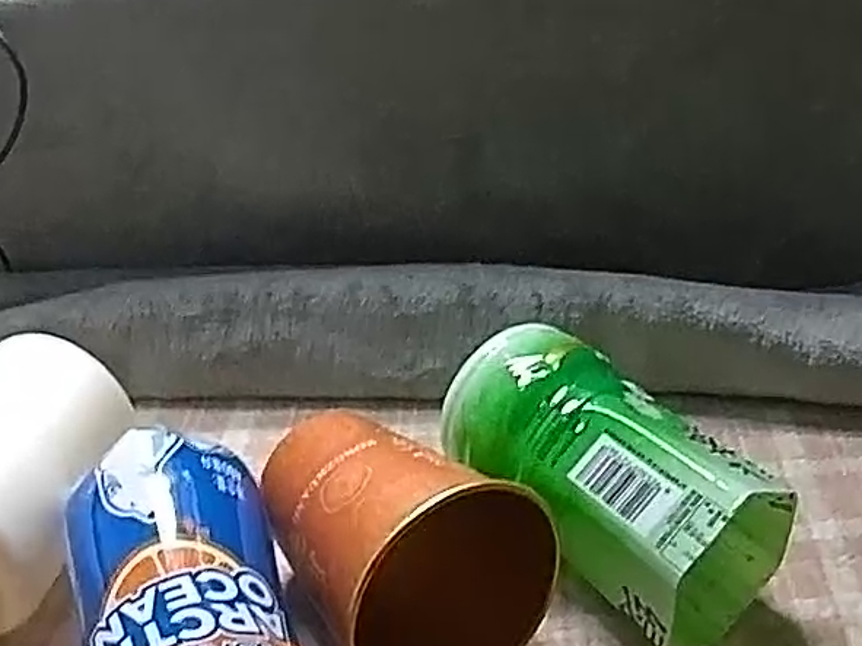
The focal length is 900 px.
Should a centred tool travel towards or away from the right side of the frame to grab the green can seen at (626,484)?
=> Towards.
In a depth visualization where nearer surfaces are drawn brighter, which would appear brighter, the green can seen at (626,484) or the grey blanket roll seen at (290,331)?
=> The green can.
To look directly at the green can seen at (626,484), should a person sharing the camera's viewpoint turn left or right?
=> Right.
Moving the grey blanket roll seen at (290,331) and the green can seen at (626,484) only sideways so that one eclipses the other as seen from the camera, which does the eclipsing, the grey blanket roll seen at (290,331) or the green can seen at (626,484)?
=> The green can.
